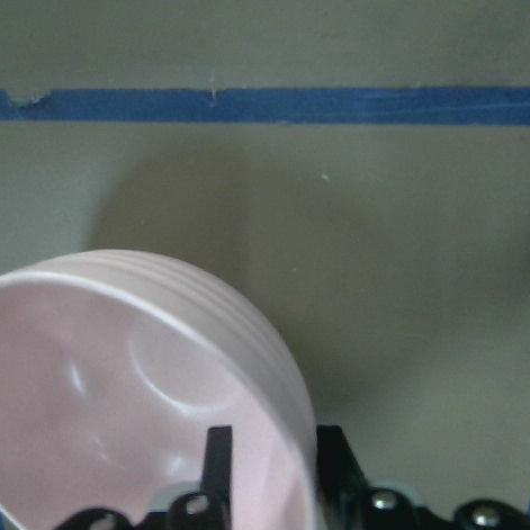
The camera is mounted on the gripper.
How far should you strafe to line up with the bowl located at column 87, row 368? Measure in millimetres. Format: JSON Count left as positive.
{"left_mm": 65}
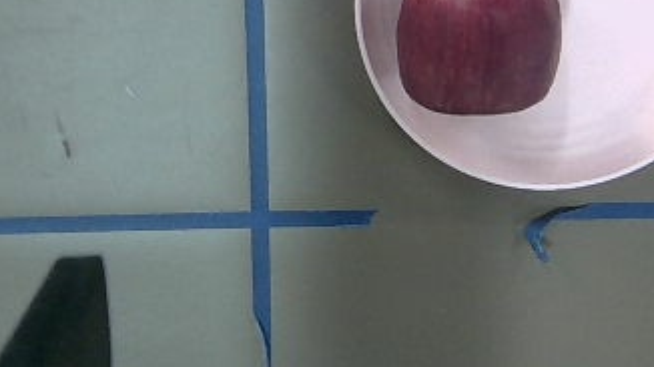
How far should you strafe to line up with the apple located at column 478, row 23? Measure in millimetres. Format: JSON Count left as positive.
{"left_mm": -51}
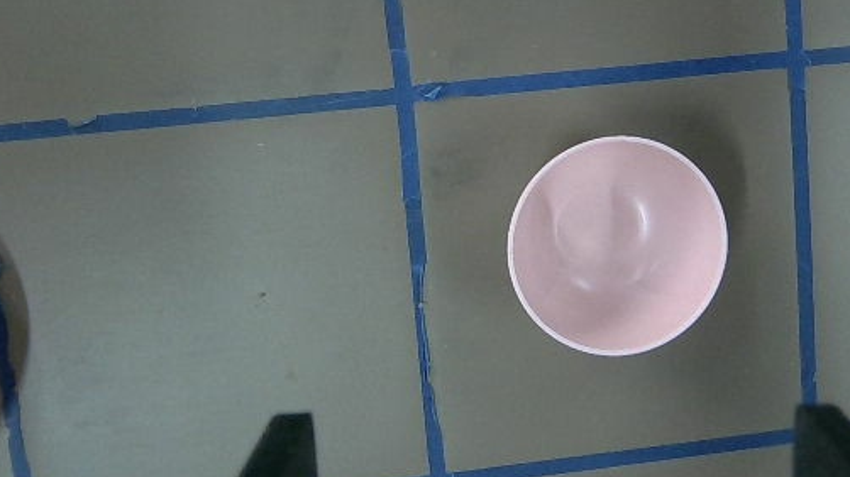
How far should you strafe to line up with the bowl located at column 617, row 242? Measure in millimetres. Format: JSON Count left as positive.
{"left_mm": -60}
